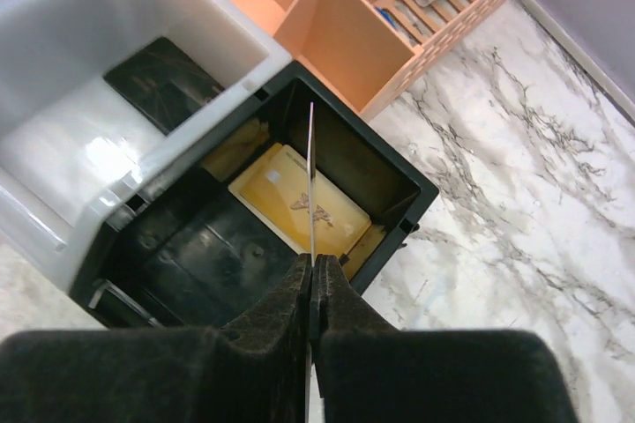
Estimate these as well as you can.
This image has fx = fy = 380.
In the wrist camera image, does the gold credit card seen at [272, 189] need to be moved right or left to be at the dark card seen at [159, 78]?
=> left
The dark card seen at [159, 78] remains still. In the picture, must the gold credit card seen at [272, 189] travel down or up to get to it?
=> up
Would going 100mm forward leave the gripper's fingertips short of the dark card seen at [159, 78]? Yes or no?
=> yes
